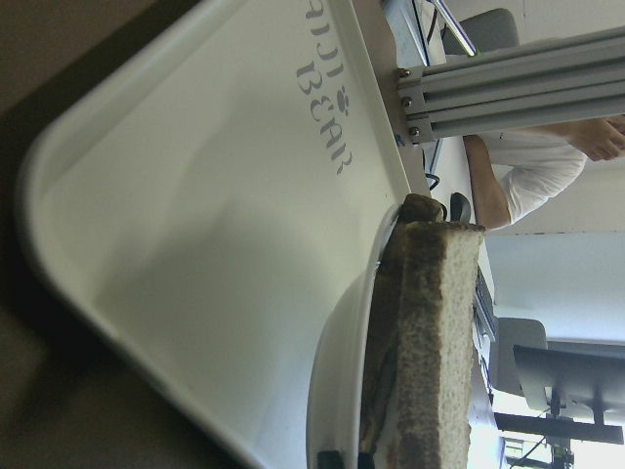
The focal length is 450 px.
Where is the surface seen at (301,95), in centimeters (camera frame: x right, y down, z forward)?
(-0.7, -8.3, 26.5)

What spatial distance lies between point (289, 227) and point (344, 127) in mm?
105

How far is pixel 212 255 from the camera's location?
0.633ft

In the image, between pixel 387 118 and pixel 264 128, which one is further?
pixel 387 118

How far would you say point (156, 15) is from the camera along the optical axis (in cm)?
17.0

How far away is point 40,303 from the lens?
0.132 meters

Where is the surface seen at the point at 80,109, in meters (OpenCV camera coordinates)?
(-0.071, -0.039, 0.138)

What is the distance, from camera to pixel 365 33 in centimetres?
35.5

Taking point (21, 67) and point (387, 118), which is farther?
point (387, 118)

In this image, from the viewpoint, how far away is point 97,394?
146 mm

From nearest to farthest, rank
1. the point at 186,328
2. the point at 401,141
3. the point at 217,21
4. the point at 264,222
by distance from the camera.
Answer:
the point at 186,328 → the point at 217,21 → the point at 264,222 → the point at 401,141

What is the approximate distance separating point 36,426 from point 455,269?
0.449 ft

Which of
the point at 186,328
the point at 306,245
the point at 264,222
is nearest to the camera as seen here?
the point at 186,328

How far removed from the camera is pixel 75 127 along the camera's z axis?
0.451ft

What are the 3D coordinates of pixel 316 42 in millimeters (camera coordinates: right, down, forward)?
(2, -122, 284)

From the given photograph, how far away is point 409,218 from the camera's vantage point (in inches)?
7.01

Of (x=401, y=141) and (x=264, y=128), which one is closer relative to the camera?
(x=264, y=128)

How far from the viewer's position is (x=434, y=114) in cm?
44.0

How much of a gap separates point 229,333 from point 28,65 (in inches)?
4.85

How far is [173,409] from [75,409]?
0.041 metres

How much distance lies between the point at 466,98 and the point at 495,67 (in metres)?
0.035

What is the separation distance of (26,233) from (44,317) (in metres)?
0.025

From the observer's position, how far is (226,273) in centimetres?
19.9
